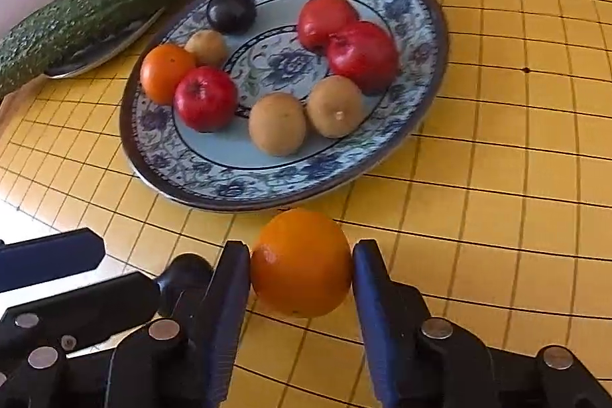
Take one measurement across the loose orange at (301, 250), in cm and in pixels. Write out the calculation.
True span ~ 3.4 cm
Edge pixels: (301, 207), (301, 318)
Apparent span = 318 - 207 = 111 px
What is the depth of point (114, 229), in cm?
19.0
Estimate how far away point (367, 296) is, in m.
0.094
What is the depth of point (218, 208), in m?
0.155
